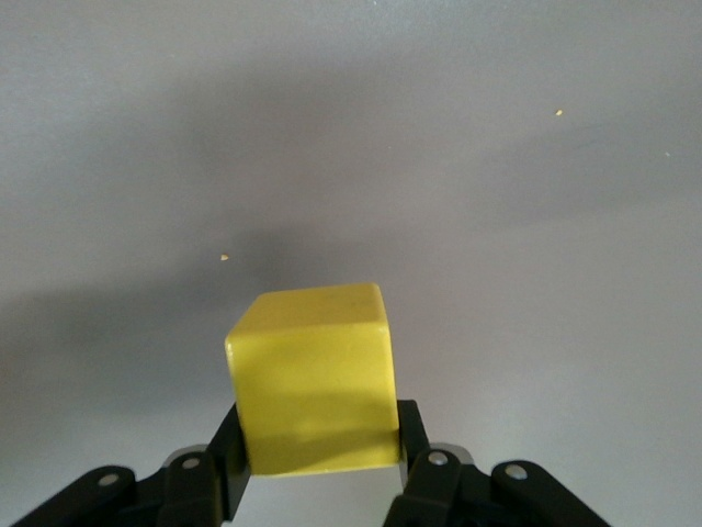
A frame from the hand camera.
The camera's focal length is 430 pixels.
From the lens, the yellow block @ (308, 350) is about 11.9 centimetres away.
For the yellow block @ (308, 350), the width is 4.6 centimetres.
